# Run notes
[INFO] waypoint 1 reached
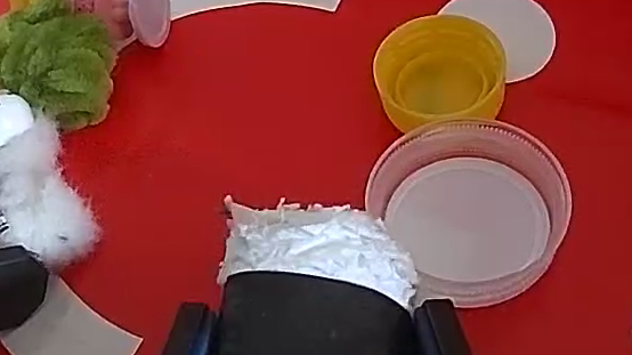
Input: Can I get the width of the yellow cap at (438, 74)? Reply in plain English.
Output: 3.1 cm
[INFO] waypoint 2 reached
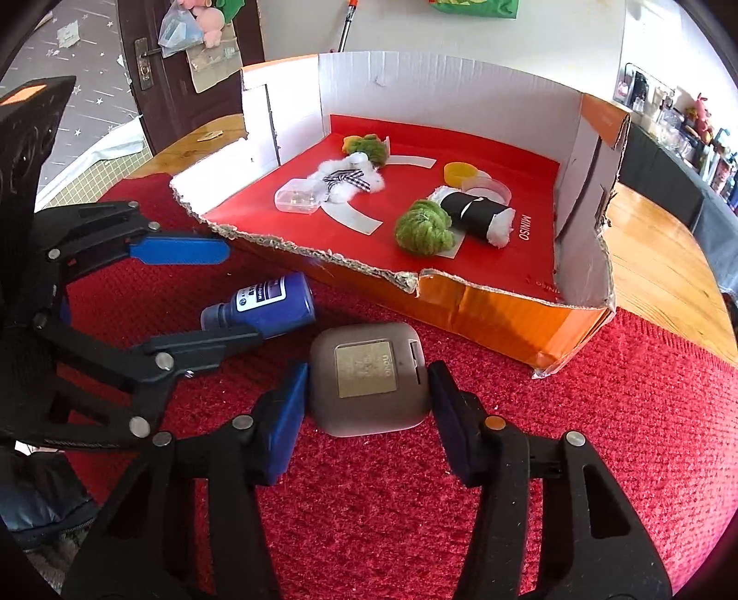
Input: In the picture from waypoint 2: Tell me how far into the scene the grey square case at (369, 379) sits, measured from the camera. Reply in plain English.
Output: 10.5 cm, roughly.
